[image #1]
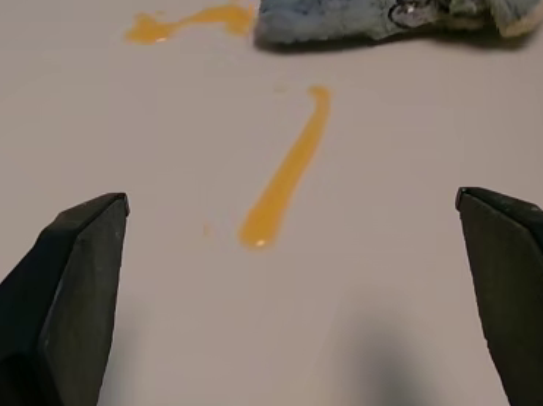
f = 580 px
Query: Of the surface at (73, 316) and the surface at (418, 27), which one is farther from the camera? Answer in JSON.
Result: {"estimate": "surface at (418, 27)"}
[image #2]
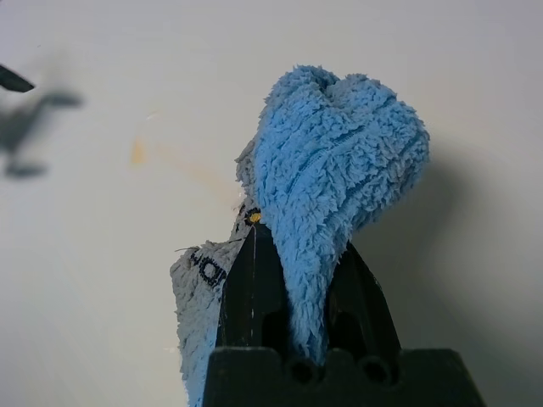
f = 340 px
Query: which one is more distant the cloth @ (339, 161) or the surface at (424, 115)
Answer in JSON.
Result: {"estimate": "surface at (424, 115)"}
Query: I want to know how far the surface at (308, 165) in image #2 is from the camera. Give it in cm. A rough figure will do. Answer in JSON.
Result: {"estimate_cm": 9}
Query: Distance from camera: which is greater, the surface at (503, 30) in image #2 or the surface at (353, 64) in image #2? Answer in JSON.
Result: {"estimate": "surface at (353, 64) in image #2"}
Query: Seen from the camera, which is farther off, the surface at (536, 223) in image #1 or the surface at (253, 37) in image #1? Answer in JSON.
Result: {"estimate": "surface at (253, 37) in image #1"}
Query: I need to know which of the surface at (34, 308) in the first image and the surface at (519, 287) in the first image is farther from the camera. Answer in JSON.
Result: {"estimate": "surface at (519, 287) in the first image"}
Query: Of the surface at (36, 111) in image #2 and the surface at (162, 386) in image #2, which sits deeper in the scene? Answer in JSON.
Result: {"estimate": "surface at (36, 111) in image #2"}
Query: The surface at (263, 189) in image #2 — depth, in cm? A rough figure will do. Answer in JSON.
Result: {"estimate_cm": 10}
